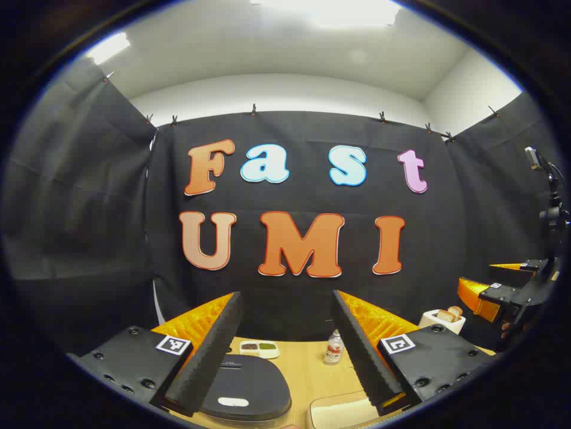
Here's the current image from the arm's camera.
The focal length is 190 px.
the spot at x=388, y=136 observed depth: 680 mm
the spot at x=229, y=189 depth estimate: 684 mm
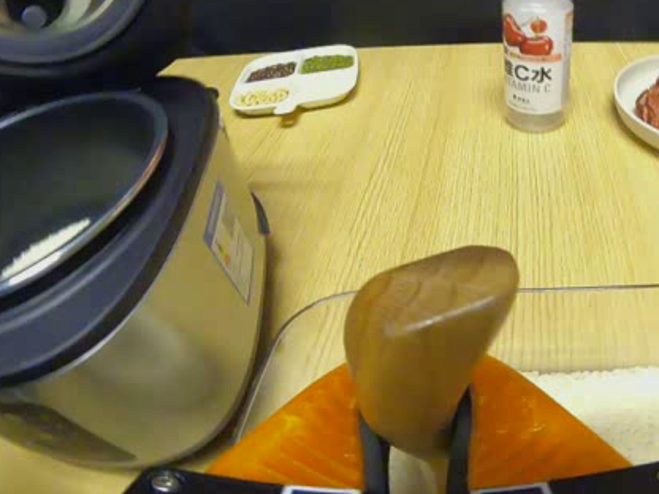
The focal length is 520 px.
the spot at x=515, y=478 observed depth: 86 mm
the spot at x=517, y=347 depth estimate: 286 mm
